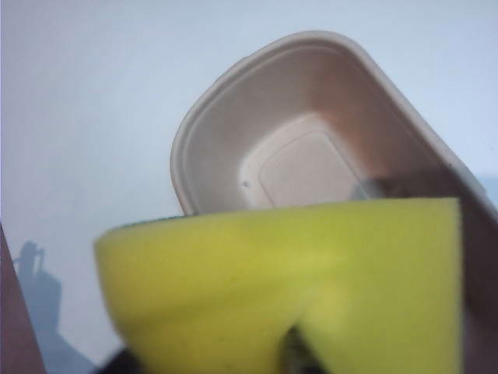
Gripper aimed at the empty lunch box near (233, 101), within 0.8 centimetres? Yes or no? no
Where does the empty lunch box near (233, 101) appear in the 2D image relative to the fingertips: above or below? above
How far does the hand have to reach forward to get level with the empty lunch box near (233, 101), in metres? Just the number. 0.129
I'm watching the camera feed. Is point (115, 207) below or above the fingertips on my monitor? above
